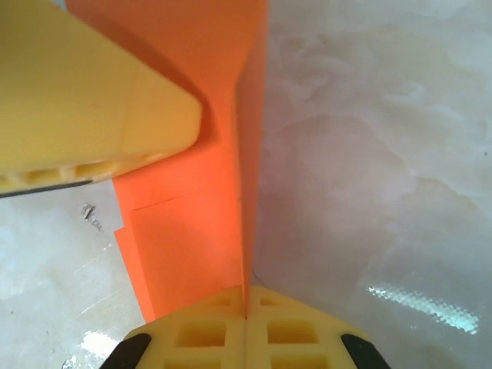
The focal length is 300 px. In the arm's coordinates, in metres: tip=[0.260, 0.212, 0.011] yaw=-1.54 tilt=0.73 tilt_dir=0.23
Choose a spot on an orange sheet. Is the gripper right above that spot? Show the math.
Orange sheet: at (188, 205)
Where the gripper would land: (251, 300)
Gap right in the picture ≈ -0.021 m
Gap up in the picture ≈ 0.032 m
Picture right, in the arm's axes = (cos(yaw), sin(yaw)) = (cos(-1.54), sin(-1.54)) = (0.031, -1.000)
Picture up, in the arm's axes = (-sin(yaw), cos(yaw)) = (1.000, 0.031)
Move = gap right × picture right + gap up × picture up = -0.021 × (0.031, -1.000) + 0.032 × (1.000, 0.031) = (0.031, 0.022) m
Target = tip + move = (0.260, 0.212) + (0.031, 0.022) = (0.291, 0.234) m
Length of the move = √(0.031² + 0.022²) = 0.038 m
Lined up (within 0.02 m)? 0.038 ≥ 0.02, so no
